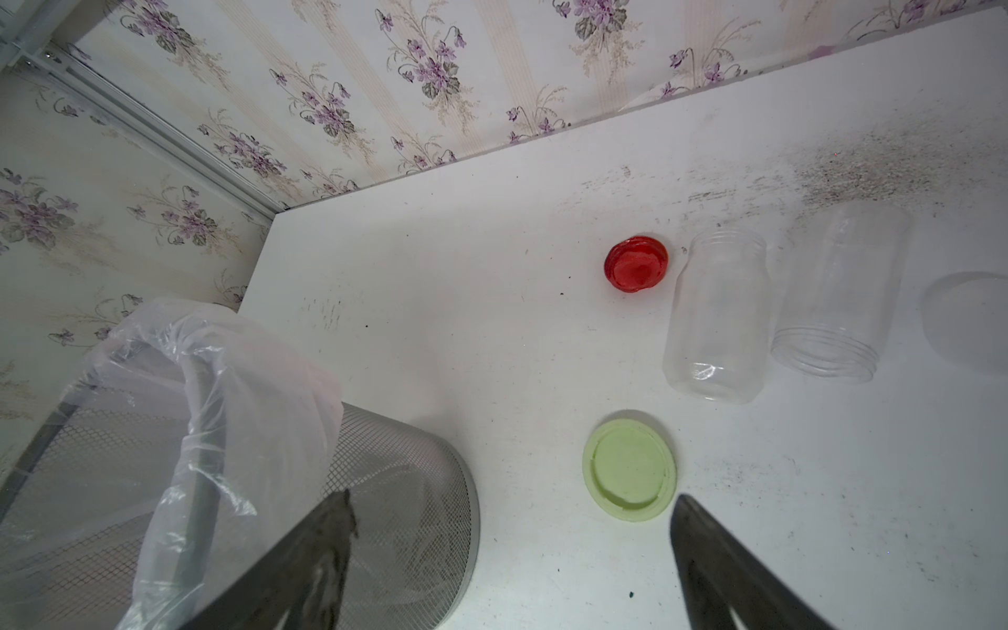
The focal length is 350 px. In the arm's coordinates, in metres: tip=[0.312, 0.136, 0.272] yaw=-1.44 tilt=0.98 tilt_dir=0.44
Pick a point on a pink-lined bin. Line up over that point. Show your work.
Pink-lined bin: pixel (392, 491)
Where the gripper would land: (631, 505)
Offset right in the picture: about -0.157 m
Offset up in the picture: about 0.007 m
Picture right, in the arm's axes = (cos(yaw), sin(yaw)) = (cos(-1.44), sin(-1.44)) = (0.130, -0.991)
Picture up, in the arm's axes = (-sin(yaw), cos(yaw)) = (0.991, 0.130)
Move = offset right * picture right + offset up * picture up = -0.157 * (0.130, -0.991) + 0.007 * (0.991, 0.130) = (-0.013, 0.156) m
New position = tip + move = (0.312, 0.136) + (-0.013, 0.156) = (0.299, 0.292) m
Distance to move = sqrt((-0.013)^2 + 0.156^2) = 0.157 m
Already lined up (within 0.02 m)? 0.157 >= 0.02, so no
